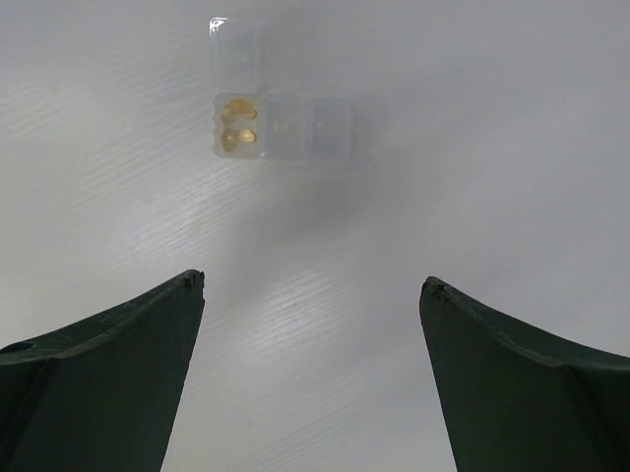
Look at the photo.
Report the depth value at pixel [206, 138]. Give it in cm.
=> Roughly 25.6 centimeters.
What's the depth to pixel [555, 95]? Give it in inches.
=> Roughly 10.9 inches.
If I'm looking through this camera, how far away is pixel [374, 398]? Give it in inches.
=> Roughly 11.7 inches.
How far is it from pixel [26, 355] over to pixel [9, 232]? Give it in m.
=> Roughly 0.237 meters.
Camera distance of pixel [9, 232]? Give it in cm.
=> Roughly 25.2 centimeters.
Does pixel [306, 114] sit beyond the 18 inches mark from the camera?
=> No.
